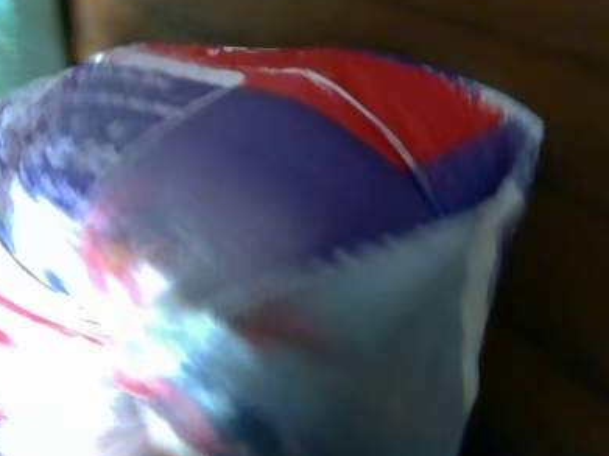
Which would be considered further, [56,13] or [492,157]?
[56,13]

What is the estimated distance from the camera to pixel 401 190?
0.193ft

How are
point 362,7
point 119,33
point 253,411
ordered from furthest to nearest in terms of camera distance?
point 119,33 > point 362,7 > point 253,411

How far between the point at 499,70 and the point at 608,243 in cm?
2.7

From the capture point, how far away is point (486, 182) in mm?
63

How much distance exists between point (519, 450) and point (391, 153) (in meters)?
0.06

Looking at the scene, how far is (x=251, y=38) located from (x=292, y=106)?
36 mm

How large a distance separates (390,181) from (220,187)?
20 millimetres

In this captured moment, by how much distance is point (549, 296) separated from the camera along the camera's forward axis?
0.07 meters

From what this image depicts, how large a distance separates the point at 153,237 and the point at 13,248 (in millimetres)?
28

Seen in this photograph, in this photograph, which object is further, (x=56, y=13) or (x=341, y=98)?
(x=56, y=13)

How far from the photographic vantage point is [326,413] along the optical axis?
56 millimetres

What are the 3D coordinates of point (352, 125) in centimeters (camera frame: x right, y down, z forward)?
(0.6, -1.3, 6.2)

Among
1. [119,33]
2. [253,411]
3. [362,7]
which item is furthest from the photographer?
[119,33]

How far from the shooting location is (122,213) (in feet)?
0.20

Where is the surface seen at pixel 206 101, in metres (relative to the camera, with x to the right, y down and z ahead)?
(-0.013, -0.017, 0.066)

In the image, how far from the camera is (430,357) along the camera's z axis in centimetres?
6.2

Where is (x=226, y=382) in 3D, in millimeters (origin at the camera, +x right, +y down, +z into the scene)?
(-8, 16, 55)

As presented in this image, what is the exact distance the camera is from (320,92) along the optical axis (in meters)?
0.07

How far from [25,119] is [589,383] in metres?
0.09

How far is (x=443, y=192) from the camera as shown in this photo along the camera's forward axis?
0.06 meters

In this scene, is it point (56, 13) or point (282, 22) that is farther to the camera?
point (56, 13)

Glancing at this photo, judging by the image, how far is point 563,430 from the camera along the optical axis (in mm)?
82
